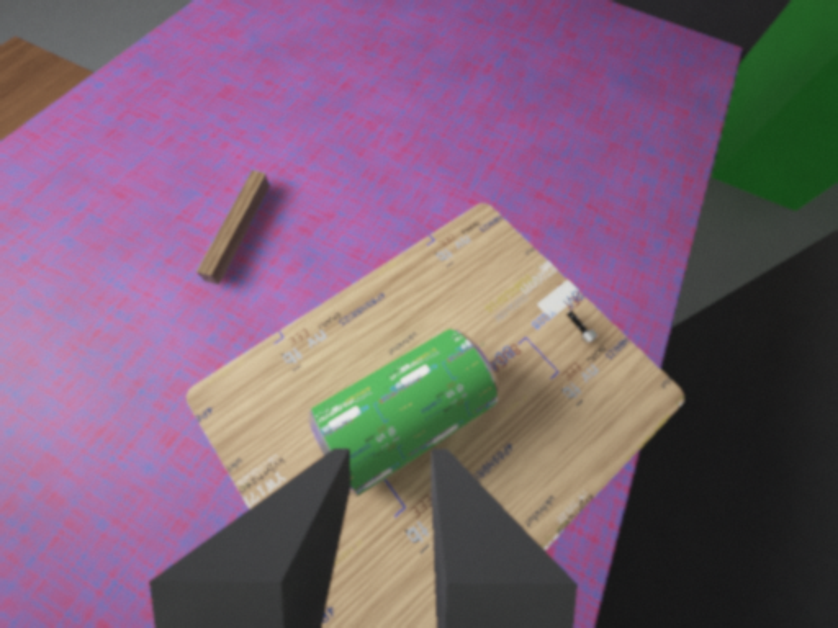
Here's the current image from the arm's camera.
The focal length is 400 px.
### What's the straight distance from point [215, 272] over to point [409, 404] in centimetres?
21.0

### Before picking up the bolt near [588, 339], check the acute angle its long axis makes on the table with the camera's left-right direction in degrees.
58

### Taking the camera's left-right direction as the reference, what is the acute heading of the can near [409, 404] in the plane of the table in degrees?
32

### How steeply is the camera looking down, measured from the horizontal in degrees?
65

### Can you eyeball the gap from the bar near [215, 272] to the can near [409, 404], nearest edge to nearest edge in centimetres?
15.0

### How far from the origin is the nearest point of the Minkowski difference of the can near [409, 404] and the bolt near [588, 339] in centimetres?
10.4

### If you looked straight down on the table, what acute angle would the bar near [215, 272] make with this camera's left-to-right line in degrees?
77

